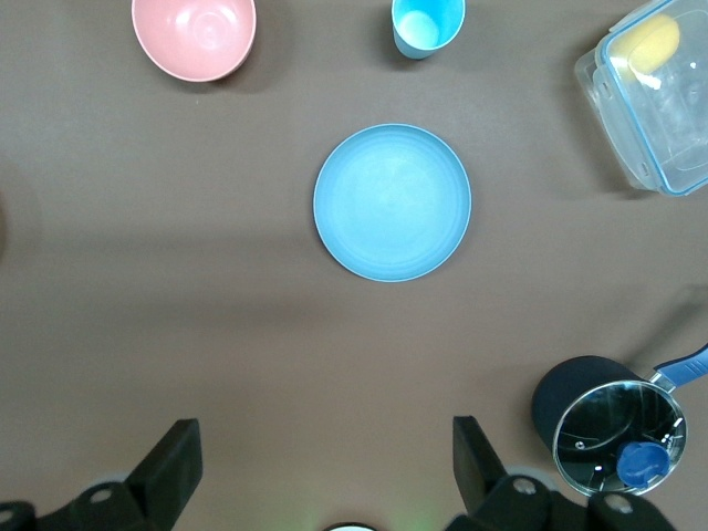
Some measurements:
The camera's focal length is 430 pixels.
### How distant is the surface at 94,164 from the surface at 74,335?
9.5 inches

### Please determine whether the surface at 174,193 is closer to the camera than the surface at 481,434. (yes/no)
no

### Locate a blue plate with one point.
392,202

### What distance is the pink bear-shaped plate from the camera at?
The camera can't see the pink bear-shaped plate from here.

